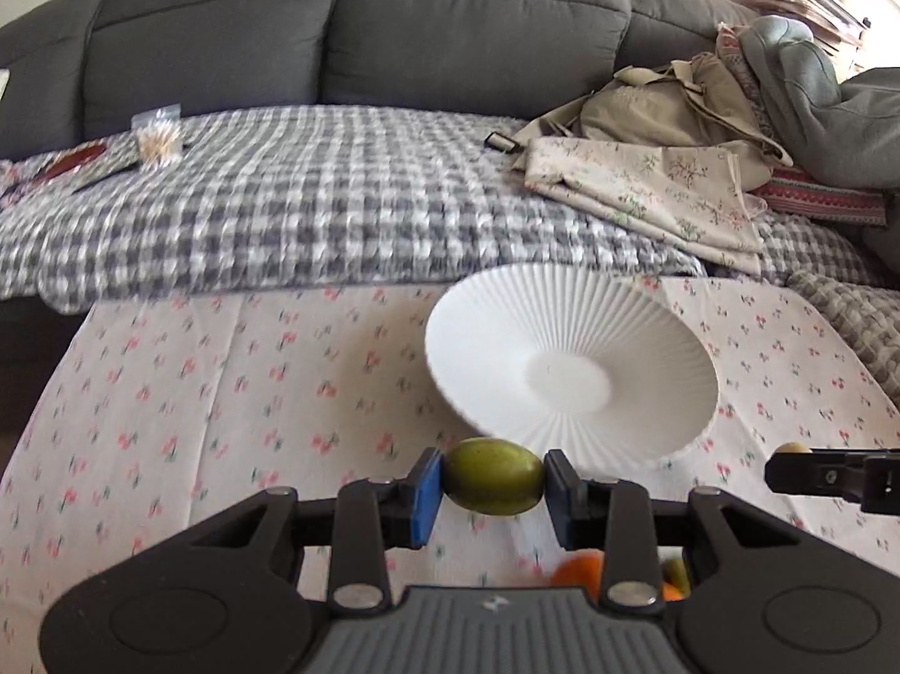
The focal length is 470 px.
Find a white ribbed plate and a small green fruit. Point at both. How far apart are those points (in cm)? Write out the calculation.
White ribbed plate: pixel (551, 356), depth ~ 36.3 cm
Small green fruit: pixel (495, 477), depth ~ 13.5 cm
Difference in the image plane ~ 5.5 cm
Depth difference = 36.3 - 13.5 = 22.8 cm
Straight-line distance = sqrt(difference in the image plane**2 + depth difference**2) = sqrt(5.5**2 + 22.8**2) = 23.5 cm
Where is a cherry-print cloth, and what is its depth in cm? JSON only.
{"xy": [175, 407], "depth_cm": 27.8}
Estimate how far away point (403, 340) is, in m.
0.361
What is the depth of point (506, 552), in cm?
24.1
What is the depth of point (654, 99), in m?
0.672
